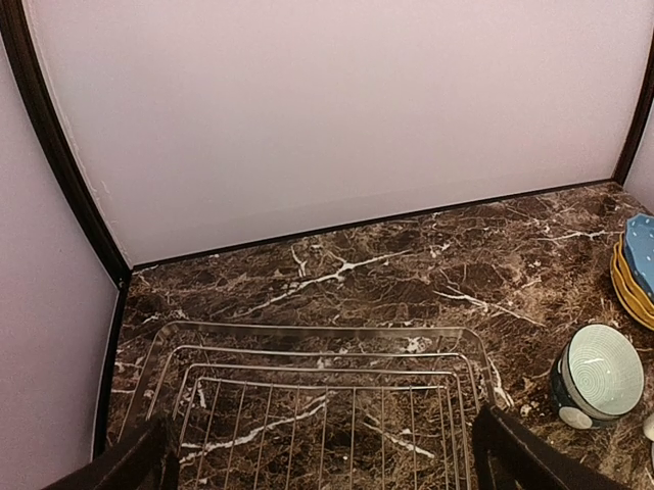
Operator: If we only count the gripper's forward direction, how far is the bowl @ (x=596, y=375) from the fingertips? Tell me briefly.
Robot: Something like 5.7 in.
Operator: Is the bowl @ (x=596, y=375) leftwards compared to the claw? Reply YES or NO.
Robot: NO.
